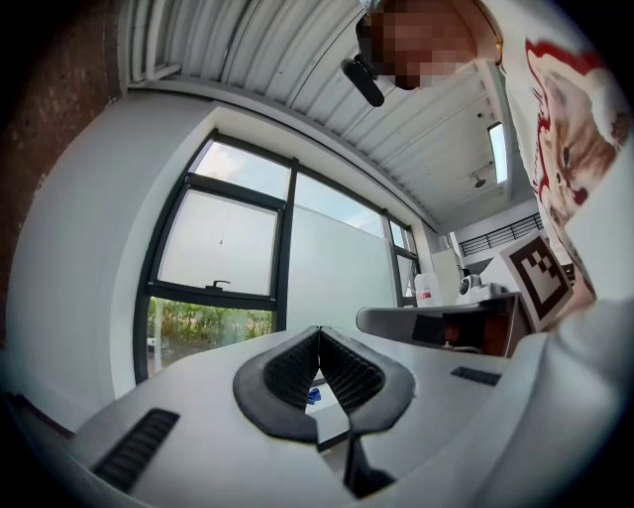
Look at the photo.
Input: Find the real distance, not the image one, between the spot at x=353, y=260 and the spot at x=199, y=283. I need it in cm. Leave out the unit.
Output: 145.7
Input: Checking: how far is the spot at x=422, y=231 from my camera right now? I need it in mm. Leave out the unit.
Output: 2589
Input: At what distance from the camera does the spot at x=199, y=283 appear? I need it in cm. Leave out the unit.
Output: 82.3
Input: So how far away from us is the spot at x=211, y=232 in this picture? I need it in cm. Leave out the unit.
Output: 95.0
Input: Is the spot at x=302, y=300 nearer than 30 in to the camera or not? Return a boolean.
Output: false
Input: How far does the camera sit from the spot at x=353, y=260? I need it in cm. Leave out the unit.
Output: 167.3
